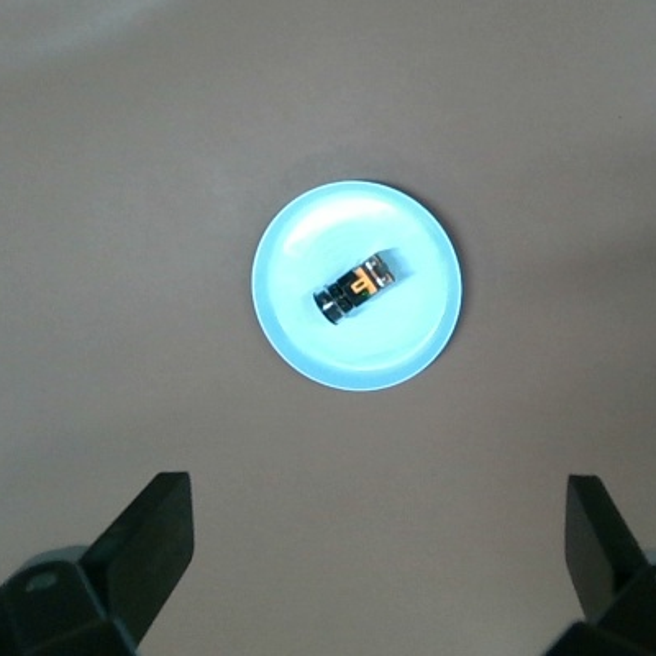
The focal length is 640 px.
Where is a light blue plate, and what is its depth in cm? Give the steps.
Position in the image: (337, 225)
Edge pixels: (253, 285), (461, 285)
Span in the image = 461 - 253 = 208 px
Actual span ≈ 18.4 cm
Depth = focal length · actual span / span in the image = 640 · 18.4 / 208 = 56.6 cm
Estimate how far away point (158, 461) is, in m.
0.621
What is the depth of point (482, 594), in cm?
60.5
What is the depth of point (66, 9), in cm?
56.3
